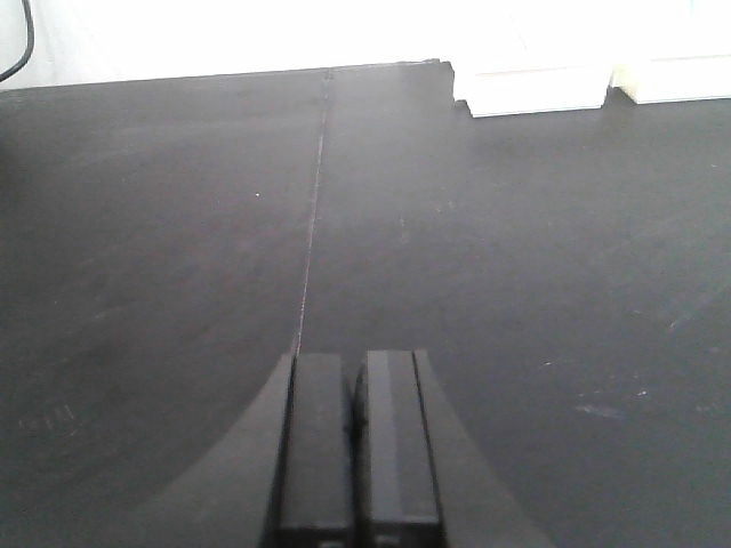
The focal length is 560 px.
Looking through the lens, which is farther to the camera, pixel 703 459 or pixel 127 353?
pixel 127 353

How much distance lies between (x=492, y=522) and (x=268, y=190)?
0.43 m

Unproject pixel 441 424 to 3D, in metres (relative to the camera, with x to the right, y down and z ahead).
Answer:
(0.014, 0.028, 0.090)

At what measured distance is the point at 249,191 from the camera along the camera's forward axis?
48.7 cm

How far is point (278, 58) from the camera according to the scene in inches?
29.55

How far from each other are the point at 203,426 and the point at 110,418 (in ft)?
0.17

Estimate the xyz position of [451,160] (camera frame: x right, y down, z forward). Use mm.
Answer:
(89, -78, 504)

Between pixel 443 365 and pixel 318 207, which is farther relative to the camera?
pixel 318 207

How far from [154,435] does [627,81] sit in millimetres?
551

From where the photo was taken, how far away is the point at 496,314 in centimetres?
33.6

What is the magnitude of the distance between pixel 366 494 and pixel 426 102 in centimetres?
58.3

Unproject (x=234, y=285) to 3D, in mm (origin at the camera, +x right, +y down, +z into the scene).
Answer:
(-79, 26, 379)

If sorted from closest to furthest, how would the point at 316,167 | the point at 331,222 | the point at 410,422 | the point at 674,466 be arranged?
the point at 410,422 → the point at 674,466 → the point at 331,222 → the point at 316,167

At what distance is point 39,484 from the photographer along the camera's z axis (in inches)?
10.40

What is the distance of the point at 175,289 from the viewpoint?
380 millimetres

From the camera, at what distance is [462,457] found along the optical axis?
8.2 cm

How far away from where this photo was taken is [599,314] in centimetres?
33.0

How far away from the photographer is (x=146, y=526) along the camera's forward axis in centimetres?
6.6

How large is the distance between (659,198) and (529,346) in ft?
0.64

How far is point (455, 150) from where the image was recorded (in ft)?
1.70

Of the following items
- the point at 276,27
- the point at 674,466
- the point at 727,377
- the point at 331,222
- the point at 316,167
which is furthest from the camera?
the point at 276,27

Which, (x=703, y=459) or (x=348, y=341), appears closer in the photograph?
(x=703, y=459)

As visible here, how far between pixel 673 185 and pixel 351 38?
0.45 metres
